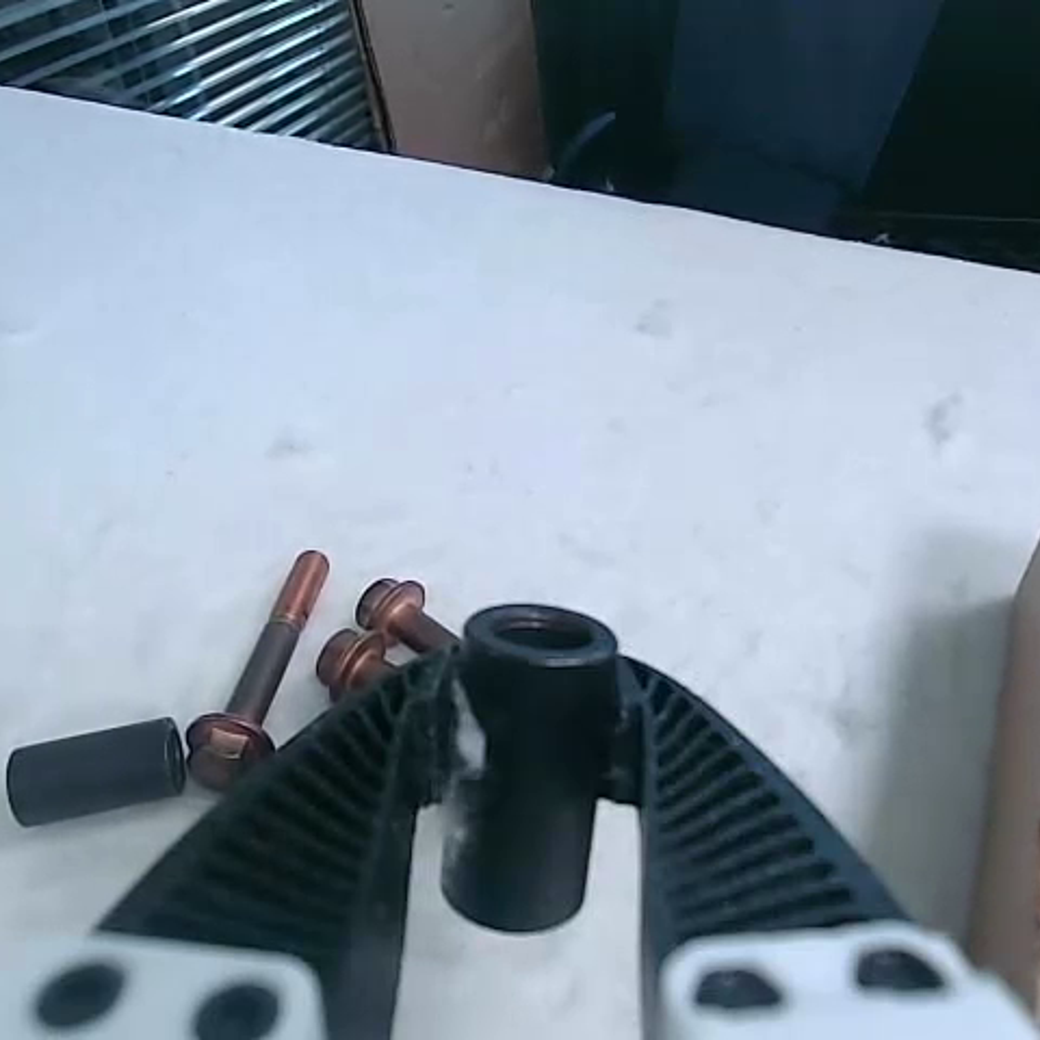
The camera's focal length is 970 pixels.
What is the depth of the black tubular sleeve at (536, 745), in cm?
13.1
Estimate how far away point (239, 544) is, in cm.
28.5
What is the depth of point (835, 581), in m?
0.28
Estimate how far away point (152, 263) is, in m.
0.41
